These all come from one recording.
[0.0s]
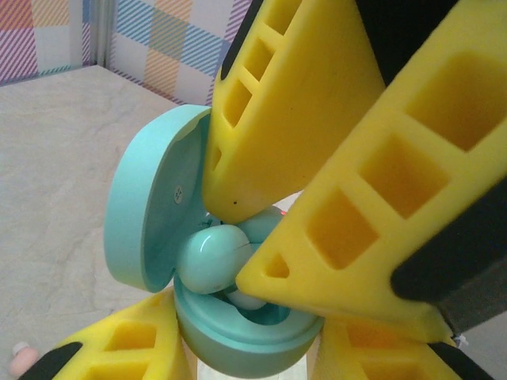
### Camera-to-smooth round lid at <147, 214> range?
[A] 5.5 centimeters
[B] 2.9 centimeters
A

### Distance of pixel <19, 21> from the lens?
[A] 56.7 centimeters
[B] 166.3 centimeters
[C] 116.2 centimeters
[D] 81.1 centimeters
A

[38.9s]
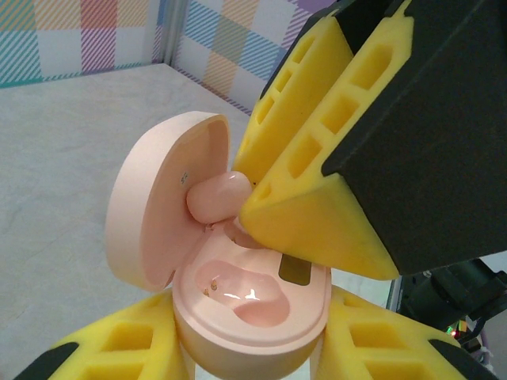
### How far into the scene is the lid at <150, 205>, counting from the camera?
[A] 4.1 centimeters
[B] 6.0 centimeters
B

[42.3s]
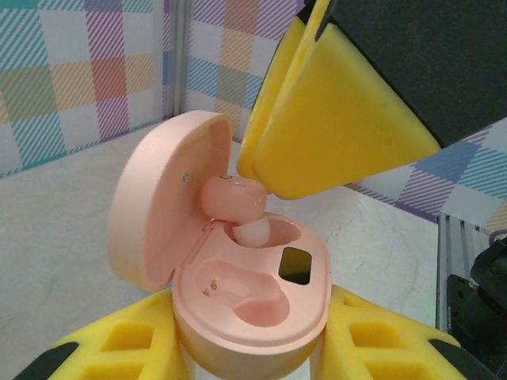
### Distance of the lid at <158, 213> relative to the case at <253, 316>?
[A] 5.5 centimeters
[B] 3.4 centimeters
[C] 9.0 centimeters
B

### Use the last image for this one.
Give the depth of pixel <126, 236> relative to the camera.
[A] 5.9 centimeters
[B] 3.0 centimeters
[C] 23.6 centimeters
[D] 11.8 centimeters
A

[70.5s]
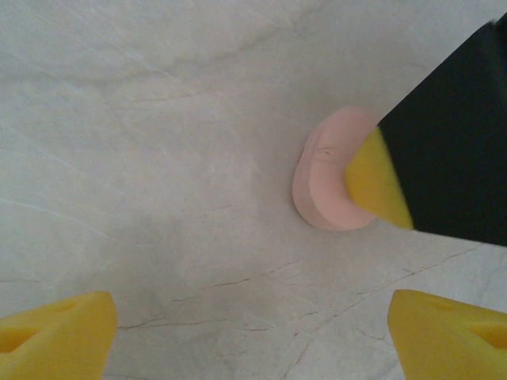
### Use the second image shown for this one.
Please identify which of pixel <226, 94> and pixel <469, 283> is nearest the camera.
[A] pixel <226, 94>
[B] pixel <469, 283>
B

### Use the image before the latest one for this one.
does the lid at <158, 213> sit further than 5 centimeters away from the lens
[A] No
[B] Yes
B

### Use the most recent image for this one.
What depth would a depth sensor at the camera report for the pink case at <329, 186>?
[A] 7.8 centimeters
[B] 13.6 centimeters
B

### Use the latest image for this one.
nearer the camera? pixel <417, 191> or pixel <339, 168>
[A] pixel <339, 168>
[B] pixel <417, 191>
B

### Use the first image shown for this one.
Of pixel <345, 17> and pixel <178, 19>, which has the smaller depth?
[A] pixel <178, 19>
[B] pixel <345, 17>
B

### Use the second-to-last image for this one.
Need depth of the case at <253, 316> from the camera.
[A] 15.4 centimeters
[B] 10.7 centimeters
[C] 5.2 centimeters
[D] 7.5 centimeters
D

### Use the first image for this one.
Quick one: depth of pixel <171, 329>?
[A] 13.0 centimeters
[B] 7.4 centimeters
B

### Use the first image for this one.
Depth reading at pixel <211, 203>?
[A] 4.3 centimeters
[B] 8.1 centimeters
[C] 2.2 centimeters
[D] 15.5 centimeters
B

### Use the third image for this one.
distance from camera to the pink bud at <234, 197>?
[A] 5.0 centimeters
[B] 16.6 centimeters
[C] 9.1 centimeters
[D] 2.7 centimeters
C

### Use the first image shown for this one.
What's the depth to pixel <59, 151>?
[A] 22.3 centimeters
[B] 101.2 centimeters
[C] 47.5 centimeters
C

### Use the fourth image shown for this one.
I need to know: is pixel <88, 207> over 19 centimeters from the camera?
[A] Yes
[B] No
B

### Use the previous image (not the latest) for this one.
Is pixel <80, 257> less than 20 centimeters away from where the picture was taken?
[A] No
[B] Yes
A

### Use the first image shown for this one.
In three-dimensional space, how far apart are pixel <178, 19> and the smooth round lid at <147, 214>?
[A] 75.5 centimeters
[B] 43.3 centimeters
A

